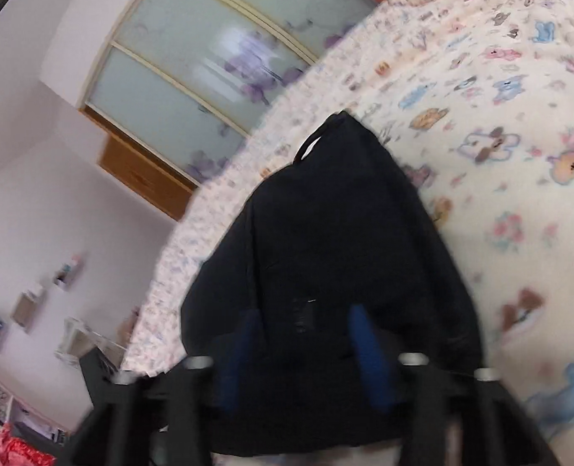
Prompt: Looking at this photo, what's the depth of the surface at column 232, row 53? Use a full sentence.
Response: Along the camera's viewing axis, the surface at column 232, row 53 is 66.5 in out.

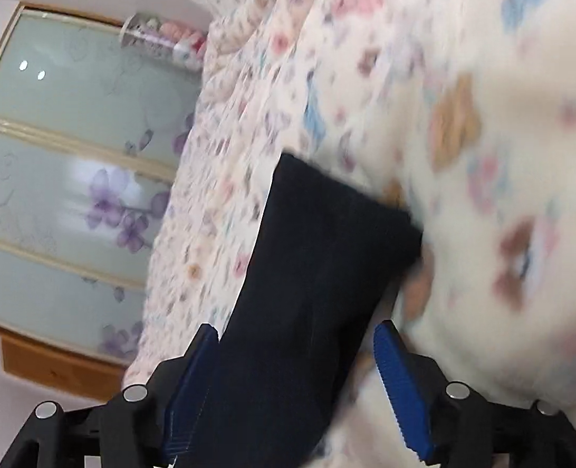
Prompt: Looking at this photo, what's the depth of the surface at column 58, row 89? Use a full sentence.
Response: Along the camera's viewing axis, the surface at column 58, row 89 is 64.8 in out.

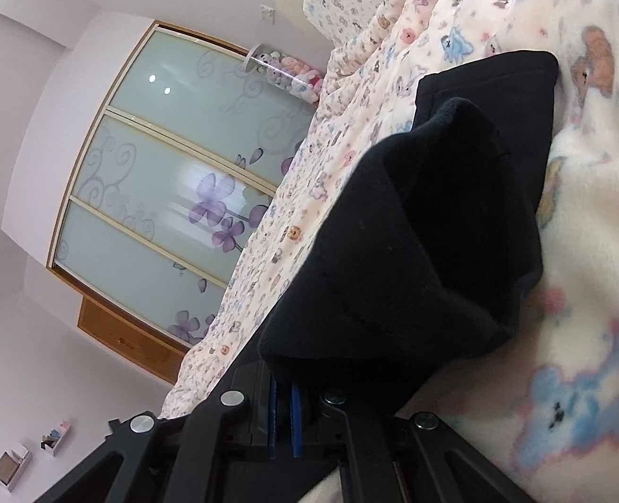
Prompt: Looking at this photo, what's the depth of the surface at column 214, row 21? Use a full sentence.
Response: Along the camera's viewing axis, the surface at column 214, row 21 is 60.0 in out.

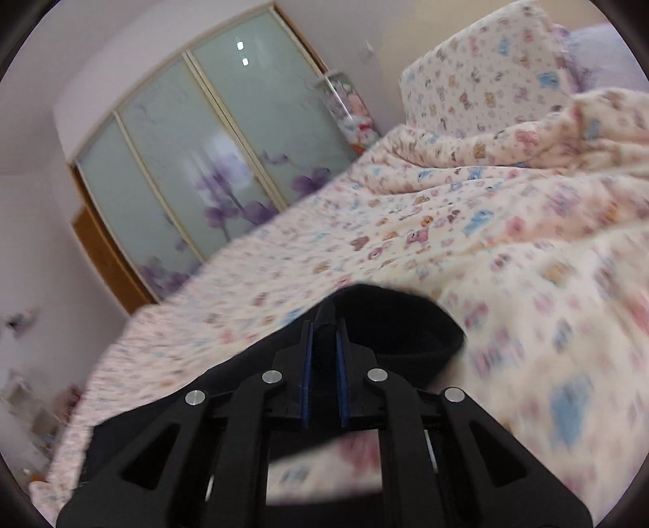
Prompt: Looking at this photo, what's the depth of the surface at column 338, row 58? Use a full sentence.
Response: Along the camera's viewing axis, the surface at column 338, row 58 is 52.7 in out.

